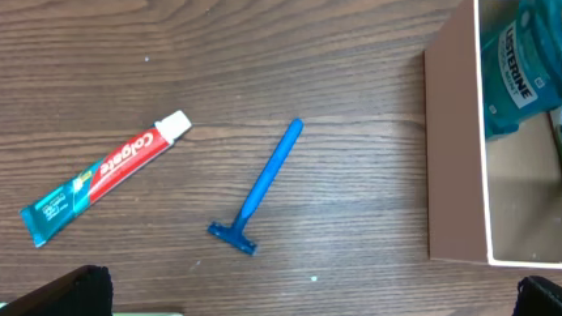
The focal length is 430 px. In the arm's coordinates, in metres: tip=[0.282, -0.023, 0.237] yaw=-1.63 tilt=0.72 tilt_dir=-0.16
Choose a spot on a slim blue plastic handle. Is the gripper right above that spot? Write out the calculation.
Slim blue plastic handle: at (290, 137)
Where the gripper would land: (283, 263)
Error right in the image ≈ 0.003 m
Error up in the image ≈ 0.100 m
Image right, in the arm's axes = (cos(yaw), sin(yaw)) = (cos(-1.63), sin(-1.63)) = (-0.059, -0.998)
Image up, in the arm's axes = (-sin(yaw), cos(yaw)) = (0.998, -0.059)
Move = error right * image right + error up * image up = 0.003 * (-0.059, -0.998) + 0.100 * (0.998, -0.059) = (0.100, -0.009) m
Target = tip + move = (0.282, -0.023) + (0.100, -0.009) = (0.382, -0.032) m
Length of the move = sqrt(0.100^2 + (-0.009)^2) = 0.100 m
Lined up (within 0.02 m)? 0.100 >= 0.02, so no
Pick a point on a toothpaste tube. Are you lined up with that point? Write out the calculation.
Toothpaste tube: at (50, 213)
Where the gripper would land: (283, 263)
Error right in the image ≈ -0.180 m
Error up in the image ≈ 0.035 m
Image right, in the arm's axes = (cos(yaw), sin(yaw)) = (cos(-1.63), sin(-1.63)) = (-0.059, -0.998)
Image up, in the arm's axes = (-sin(yaw), cos(yaw)) = (0.998, -0.059)
Move = error right * image right + error up * image up = -0.180 * (-0.059, -0.998) + 0.035 * (0.998, -0.059) = (0.046, 0.178) m
Target = tip + move = (0.282, -0.023) + (0.046, 0.178) = (0.328, 0.155) m
Length of the move = sqrt(0.046^2 + 0.178^2) = 0.184 m
Lined up (within 0.02 m)? 0.184 >= 0.02, so no
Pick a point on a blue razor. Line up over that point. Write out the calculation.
Blue razor: at (229, 233)
Where the gripper would land: (283, 263)
Error right in the image ≈ -0.042 m
Error up in the image ≈ 0.023 m
Image right, in the arm's axes = (cos(yaw), sin(yaw)) = (cos(-1.63), sin(-1.63)) = (-0.059, -0.998)
Image up, in the arm's axes = (-sin(yaw), cos(yaw)) = (0.998, -0.059)
Move = error right * image right + error up * image up = -0.042 * (-0.059, -0.998) + 0.023 * (0.998, -0.059) = (0.025, 0.041) m
Target = tip + move = (0.282, -0.023) + (0.025, 0.041) = (0.307, 0.018) m
Length of the move = sqrt(0.025^2 + 0.041^2) = 0.048 m
Lined up before the move (within 0.02 m)? 0.048 >= 0.02, so no
